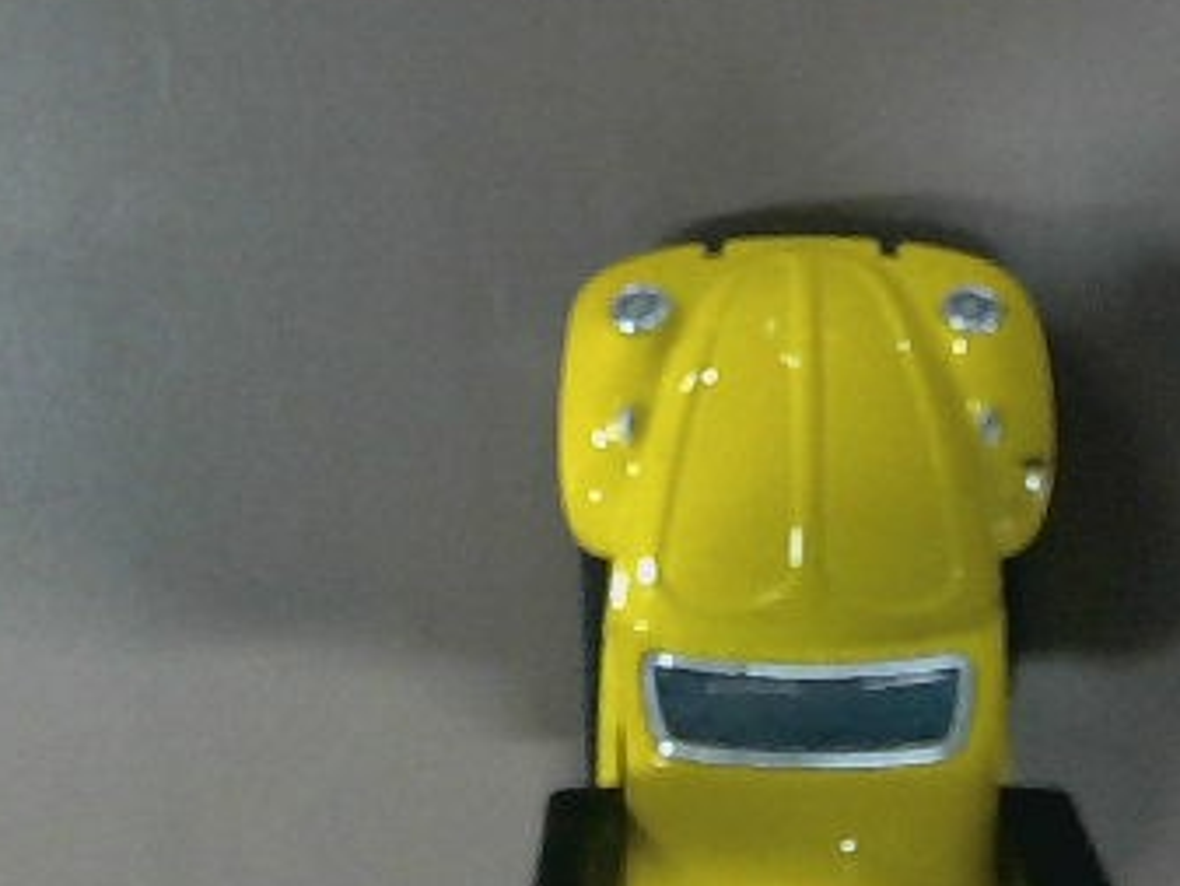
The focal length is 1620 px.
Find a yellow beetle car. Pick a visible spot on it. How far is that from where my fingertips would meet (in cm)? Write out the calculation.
Where the fingertips would meet: pixel (824, 871), depth ≈ 16.0 cm
Yellow beetle car: pixel (803, 421), depth ≈ 15.5 cm
Ahead = object depth − fingertip depth = 15.5 − 16.0 = -0.5 cm
Right of the fingertips ≈ -0.2 cm
Down from the fingertips ≈ -4.5 cm
Straight-line distance = √(ahead² + right² + down²) = √((-0.5)² + (-0.2)² + (-4.5)²) = 4.5 cm
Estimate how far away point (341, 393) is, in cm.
18.0
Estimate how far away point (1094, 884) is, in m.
0.14
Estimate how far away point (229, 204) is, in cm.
17.5
